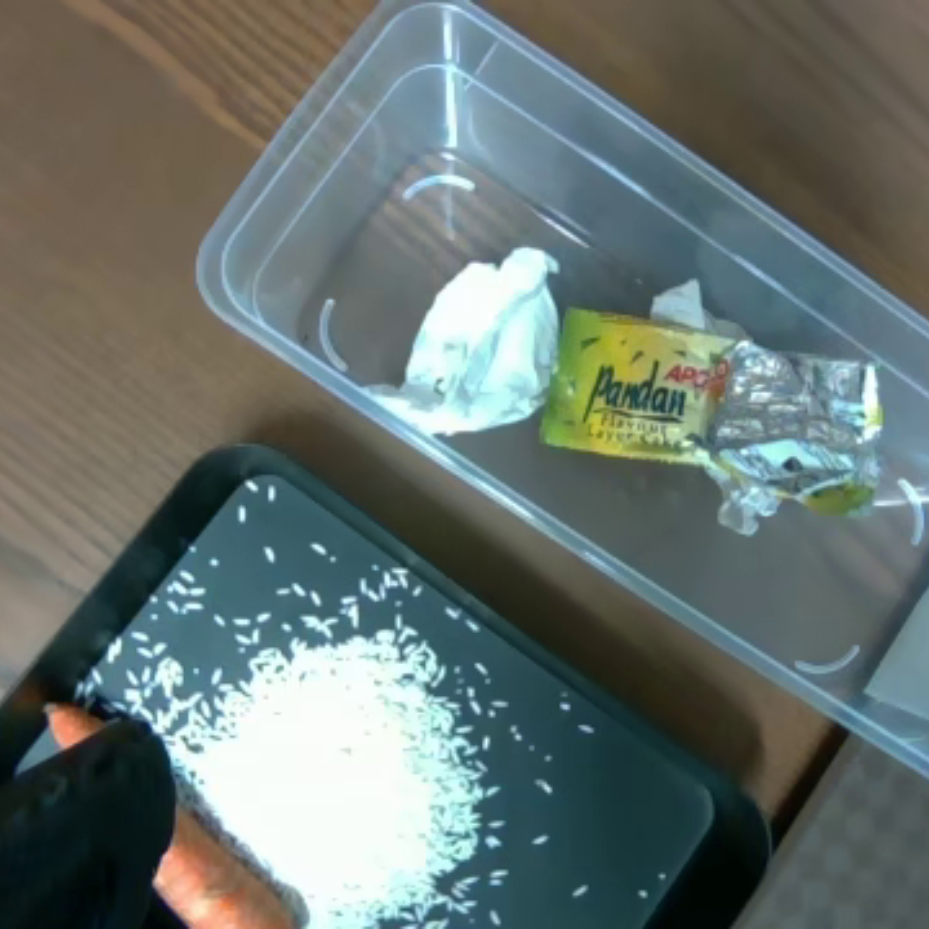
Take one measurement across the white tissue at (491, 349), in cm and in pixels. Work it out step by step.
Actual span ≈ 5.5 cm
Opposite edges: (432, 306), (545, 388)
Apparent span = sqrt((545 - 432)^2 + (388 - 306)^2) = 140 px
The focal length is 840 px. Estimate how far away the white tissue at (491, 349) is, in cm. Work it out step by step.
Depth = focal length * actual span / apparent span = 840 * 5.5 / 140 = 33.0 cm
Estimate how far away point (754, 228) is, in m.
0.289
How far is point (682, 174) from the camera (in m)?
0.286
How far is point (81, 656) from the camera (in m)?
0.327
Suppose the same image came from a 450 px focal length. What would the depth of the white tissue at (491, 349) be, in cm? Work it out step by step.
Depth = focal length * actual span / apparent span = 450 * 5.5 / 140 = 17.7 cm
